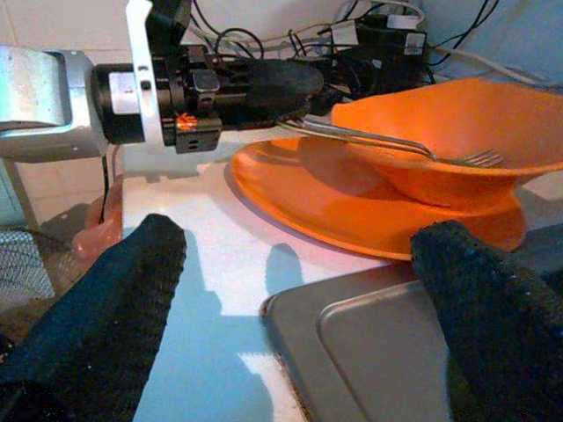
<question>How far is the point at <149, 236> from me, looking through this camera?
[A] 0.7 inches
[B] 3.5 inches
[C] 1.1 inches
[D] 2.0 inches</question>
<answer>B</answer>
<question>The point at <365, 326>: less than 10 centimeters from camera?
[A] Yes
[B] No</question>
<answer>B</answer>
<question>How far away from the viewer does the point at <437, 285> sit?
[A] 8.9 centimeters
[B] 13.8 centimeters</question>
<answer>A</answer>
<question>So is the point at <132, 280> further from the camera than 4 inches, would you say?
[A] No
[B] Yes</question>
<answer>A</answer>
